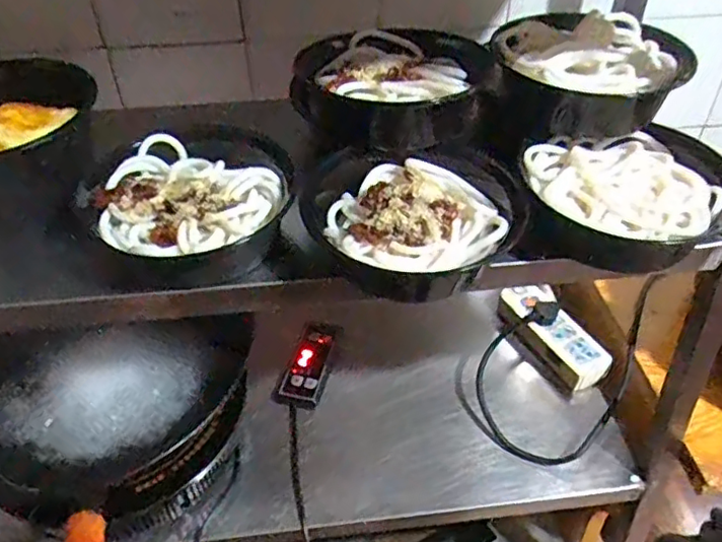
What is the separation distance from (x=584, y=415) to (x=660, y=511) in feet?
1.033

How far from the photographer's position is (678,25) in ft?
2.680

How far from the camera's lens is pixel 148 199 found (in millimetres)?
483

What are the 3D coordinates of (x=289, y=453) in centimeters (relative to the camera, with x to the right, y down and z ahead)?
(-8.2, 20.9, 70.5)

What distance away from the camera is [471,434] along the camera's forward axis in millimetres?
733

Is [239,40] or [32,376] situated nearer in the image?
[32,376]

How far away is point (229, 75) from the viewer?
73.4 cm

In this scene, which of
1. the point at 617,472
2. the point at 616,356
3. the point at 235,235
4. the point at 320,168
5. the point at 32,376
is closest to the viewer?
the point at 235,235

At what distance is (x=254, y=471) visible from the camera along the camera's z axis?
0.698m

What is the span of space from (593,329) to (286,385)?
15.81 inches

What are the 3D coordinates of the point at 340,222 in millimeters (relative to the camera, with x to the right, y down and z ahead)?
(-17, -39, 499)

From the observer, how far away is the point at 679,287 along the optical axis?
0.735 metres

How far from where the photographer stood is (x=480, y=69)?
0.536m

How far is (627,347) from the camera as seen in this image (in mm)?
772

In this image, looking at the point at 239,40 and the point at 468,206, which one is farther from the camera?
the point at 239,40

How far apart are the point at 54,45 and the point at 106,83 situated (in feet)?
0.213

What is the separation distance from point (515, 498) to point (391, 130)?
43.0cm

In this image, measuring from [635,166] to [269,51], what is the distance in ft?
1.388

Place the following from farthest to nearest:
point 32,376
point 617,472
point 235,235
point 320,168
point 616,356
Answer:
point 616,356
point 617,472
point 32,376
point 320,168
point 235,235

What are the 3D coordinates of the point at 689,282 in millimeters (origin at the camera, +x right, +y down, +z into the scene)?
(388, 14, 726)

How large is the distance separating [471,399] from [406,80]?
0.418m

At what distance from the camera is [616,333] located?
78.2 cm
